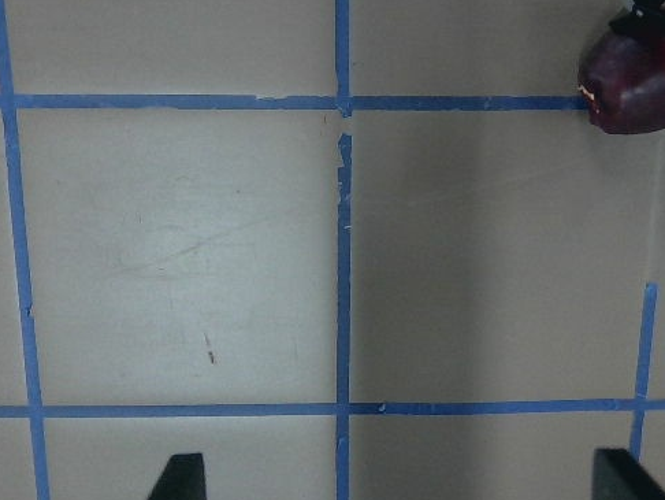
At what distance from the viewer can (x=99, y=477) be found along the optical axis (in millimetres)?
515

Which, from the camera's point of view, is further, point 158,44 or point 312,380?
point 312,380

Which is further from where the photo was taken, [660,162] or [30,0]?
[660,162]

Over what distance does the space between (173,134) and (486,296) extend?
0.26m

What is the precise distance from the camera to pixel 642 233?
478mm

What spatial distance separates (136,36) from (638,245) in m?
0.40

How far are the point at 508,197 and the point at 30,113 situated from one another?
0.35 meters

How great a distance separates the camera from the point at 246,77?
44.8cm

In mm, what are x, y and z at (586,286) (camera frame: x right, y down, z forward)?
(196, 29, 487)

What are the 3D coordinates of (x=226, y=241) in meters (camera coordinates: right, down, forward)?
(-0.079, -0.006, 0.475)

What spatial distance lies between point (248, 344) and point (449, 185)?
0.20 metres

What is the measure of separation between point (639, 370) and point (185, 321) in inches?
14.16

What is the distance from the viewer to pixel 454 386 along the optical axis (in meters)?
0.50

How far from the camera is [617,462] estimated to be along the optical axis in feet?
0.44

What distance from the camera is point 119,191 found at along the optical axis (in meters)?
0.47

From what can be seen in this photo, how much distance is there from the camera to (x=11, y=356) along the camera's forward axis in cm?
49.1

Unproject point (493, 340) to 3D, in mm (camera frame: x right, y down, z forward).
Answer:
(126, 71, 495)

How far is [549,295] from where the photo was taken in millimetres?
488

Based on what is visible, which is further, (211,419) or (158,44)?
(211,419)

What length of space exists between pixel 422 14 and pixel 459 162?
108mm

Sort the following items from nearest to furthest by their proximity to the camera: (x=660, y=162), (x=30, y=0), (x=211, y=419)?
(x=30, y=0) → (x=660, y=162) → (x=211, y=419)

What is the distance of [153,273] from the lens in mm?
479

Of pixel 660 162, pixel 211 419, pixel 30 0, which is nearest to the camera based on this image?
pixel 30 0
